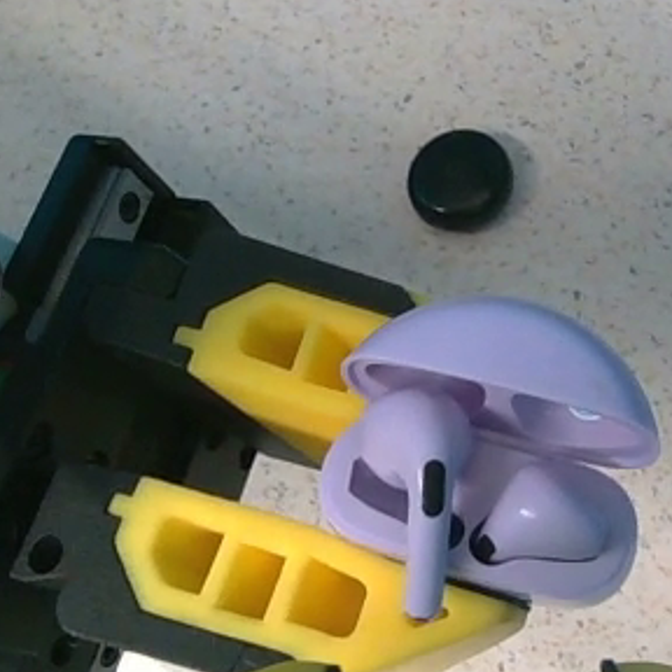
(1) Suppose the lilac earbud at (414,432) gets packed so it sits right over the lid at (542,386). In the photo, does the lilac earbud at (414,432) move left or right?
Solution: right
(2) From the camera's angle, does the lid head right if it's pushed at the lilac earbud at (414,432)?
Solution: no
